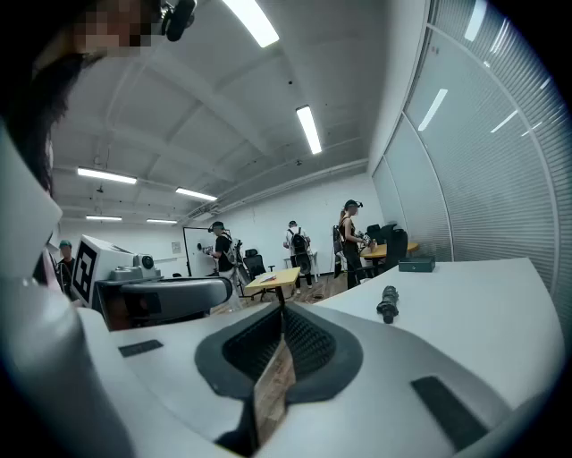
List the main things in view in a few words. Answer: people, tables, office chairs, ceiling lights, glass partition, gripper
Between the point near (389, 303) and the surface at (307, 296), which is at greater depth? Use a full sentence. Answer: In this photo, of the point near (389, 303) and the surface at (307, 296), the more distant one is the surface at (307, 296).
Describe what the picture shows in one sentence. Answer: A fisheye view from a gripper shows a white tabletop with a small dark object on it, in a bright room where several people, some wearing backpacks and headgear, stand near yellow-topped tables.
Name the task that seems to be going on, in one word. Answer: Unclear
